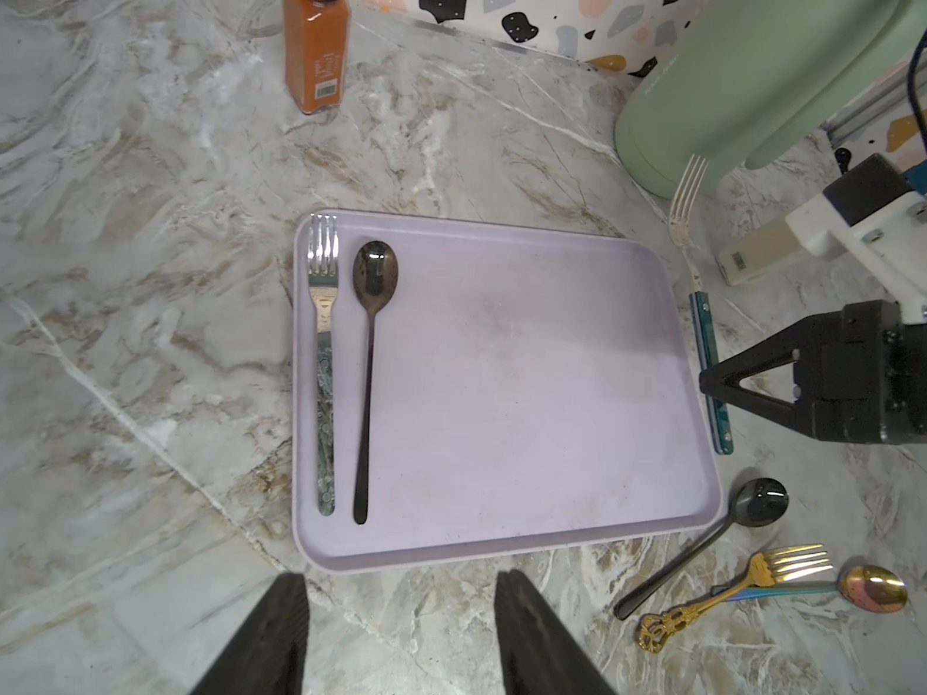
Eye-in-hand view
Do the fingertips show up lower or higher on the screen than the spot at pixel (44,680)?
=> higher
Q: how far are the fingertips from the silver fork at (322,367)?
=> approximately 21.7 cm
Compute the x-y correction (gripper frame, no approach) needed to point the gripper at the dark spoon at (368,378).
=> left: 3.1 cm; down: 6.2 cm
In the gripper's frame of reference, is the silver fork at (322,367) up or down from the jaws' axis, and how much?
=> down: 5.0 cm
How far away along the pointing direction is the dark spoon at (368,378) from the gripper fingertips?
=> approximately 20.6 cm
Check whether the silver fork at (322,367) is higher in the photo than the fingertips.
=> yes
